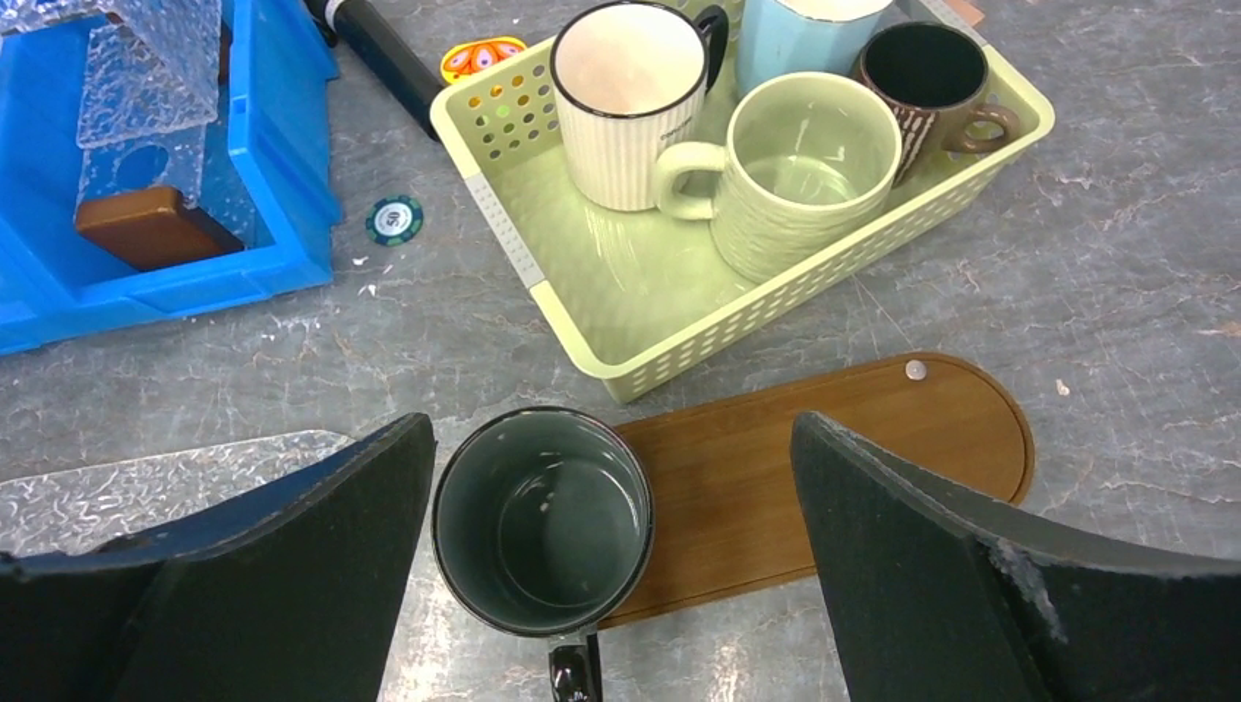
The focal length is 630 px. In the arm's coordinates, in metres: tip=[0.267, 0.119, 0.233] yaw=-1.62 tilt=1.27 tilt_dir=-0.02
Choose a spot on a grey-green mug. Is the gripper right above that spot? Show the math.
Grey-green mug: at (545, 505)
Going straight down, the gripper lands at: (635, 499)
Gap right in the picture ≈ -0.053 m
Gap up in the picture ≈ 0.010 m
Picture right, in the arm's axes = (cos(yaw), sin(yaw)) = (cos(-1.62), sin(-1.62)) = (-0.049, -0.999)
Picture up, in the arm's axes = (-sin(yaw), cos(yaw)) = (0.999, -0.049)
Move = gap right × picture right + gap up × picture up = -0.053 × (-0.049, -0.999) + 0.010 × (0.999, -0.049) = (0.013, 0.052) m
Target = tip + move = (0.267, 0.119) + (0.013, 0.052) = (0.280, 0.171) m
Length of the move = √(0.013² + 0.052²) = 0.054 m
Lined up (within 0.02 m)? 0.054 ≥ 0.02, so no
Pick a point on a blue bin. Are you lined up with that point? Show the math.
Blue bin: at (75, 293)
Going straight down, the gripper lands at: (635, 499)
Gap right in the picture ≈ -0.332 m
Gap up in the picture ≈ 0.130 m
Picture right, in the arm's axes = (cos(yaw), sin(yaw)) = (cos(-1.62), sin(-1.62)) = (-0.049, -0.999)
Picture up, in the arm's axes = (-sin(yaw), cos(yaw)) = (0.999, -0.049)
Move = gap right × picture right + gap up × picture up = -0.332 × (-0.049, -0.999) + 0.130 × (0.999, -0.049) = (0.146, 0.325) m
Target = tip + move = (0.267, 0.119) + (0.146, 0.325) = (0.413, 0.444) m
Length of the move = √(0.146² + 0.325²) = 0.356 m
Lined up (within 0.02 m)? 0.356 ≥ 0.02, so no
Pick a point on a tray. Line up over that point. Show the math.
Tray: at (946, 420)
Going straight down, the gripper lands at: (635, 499)
Gap right in the picture ≈ 0.164 m
Gap up in the picture ≈ 0.054 m
Picture right, in the arm's axes = (cos(yaw), sin(yaw)) = (cos(-1.62), sin(-1.62)) = (-0.049, -0.999)
Picture up, in the arm's axes = (-sin(yaw), cos(yaw)) = (0.999, -0.049)
Move = gap right × picture right + gap up × picture up = 0.164 × (-0.049, -0.999) + 0.054 × (0.999, -0.049) = (0.046, -0.166) m
Target = tip + move = (0.267, 0.119) + (0.046, -0.166) = (0.313, -0.047) m
Length of the move = √(0.046² + (-0.166)²) = 0.172 m
Lined up before the move (within 0.02 m)? 0.172 ≥ 0.02, so no
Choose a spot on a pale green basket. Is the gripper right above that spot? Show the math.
Pale green basket: at (644, 300)
Going straight down, the gripper lands at: (635, 499)
Gap right in the picture ≈ 0.000 m
Gap up in the picture ≈ 0.141 m
Picture right, in the arm's axes = (cos(yaw), sin(yaw)) = (cos(-1.62), sin(-1.62)) = (-0.049, -0.999)
Picture up, in the arm's axes = (-sin(yaw), cos(yaw)) = (0.999, -0.049)
Move = gap right × picture right + gap up × picture up = 0.000 × (-0.049, -0.999) + 0.141 × (0.999, -0.049) = (0.141, -0.007) m
Target = tip + move = (0.267, 0.119) + (0.141, -0.007) = (0.408, 0.112) m
Length of the move = √(0.141² + (-0.007)²) = 0.141 m
Lined up (within 0.02 m)? 0.141 ≥ 0.02, so no
